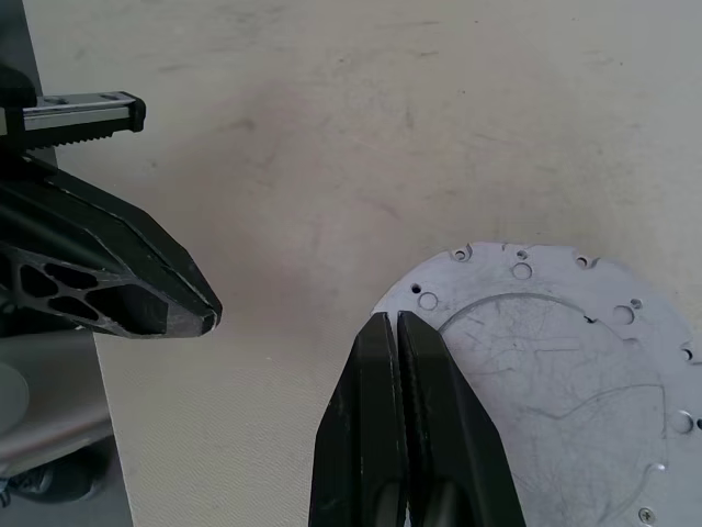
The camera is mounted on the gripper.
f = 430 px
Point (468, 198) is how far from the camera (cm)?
Looks like 17.3 cm.
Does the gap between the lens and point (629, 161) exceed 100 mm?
yes
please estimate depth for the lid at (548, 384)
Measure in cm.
I'd say 9.3 cm.
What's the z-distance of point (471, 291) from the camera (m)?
The camera is 0.105 m from point (471, 291).
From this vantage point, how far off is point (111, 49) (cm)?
It's roughly 22.5 cm from the lens.
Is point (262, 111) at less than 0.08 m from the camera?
no
